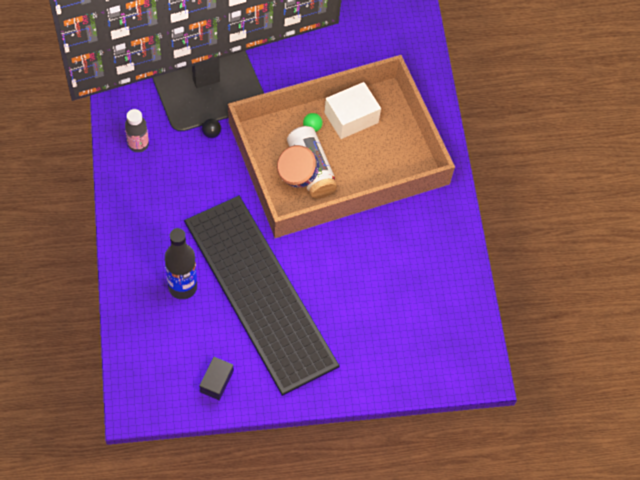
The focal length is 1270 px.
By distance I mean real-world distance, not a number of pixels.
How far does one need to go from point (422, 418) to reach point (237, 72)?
0.975m

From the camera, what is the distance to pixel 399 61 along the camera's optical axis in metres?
2.779

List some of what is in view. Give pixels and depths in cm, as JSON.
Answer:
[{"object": "ball", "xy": [313, 121], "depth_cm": 273.1}]

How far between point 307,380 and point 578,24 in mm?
1697

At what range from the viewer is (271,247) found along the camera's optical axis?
263.9 cm

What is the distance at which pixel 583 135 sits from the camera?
3530 mm

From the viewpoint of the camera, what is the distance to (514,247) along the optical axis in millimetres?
3361

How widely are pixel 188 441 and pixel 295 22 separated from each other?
1.058 metres

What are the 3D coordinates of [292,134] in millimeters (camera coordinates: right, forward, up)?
(-58, 2697, 224)

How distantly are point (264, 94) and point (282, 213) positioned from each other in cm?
26.3

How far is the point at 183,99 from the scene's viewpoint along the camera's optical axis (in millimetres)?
2779

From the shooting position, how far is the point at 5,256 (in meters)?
3.271

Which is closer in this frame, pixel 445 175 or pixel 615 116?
pixel 445 175

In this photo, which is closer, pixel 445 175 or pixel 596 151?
pixel 445 175

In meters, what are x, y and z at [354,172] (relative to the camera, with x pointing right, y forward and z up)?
(0.074, 2.727, 0.145)

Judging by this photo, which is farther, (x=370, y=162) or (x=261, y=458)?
(x=261, y=458)

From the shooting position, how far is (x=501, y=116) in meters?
3.544

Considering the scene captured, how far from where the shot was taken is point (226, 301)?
257.9cm
